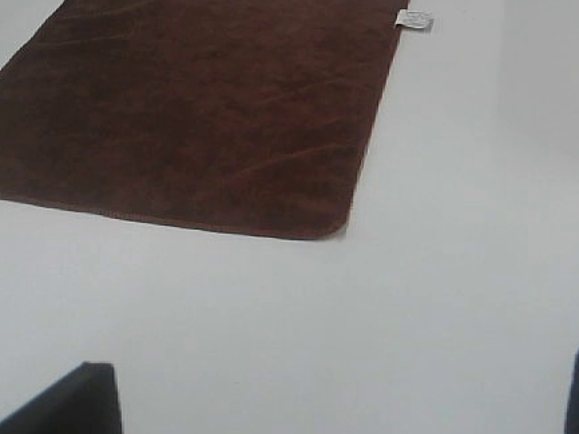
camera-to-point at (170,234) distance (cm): 45
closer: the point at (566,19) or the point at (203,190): point at (203,190)
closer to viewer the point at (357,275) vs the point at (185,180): point at (357,275)
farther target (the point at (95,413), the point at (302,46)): point at (302,46)
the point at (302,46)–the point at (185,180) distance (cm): 19
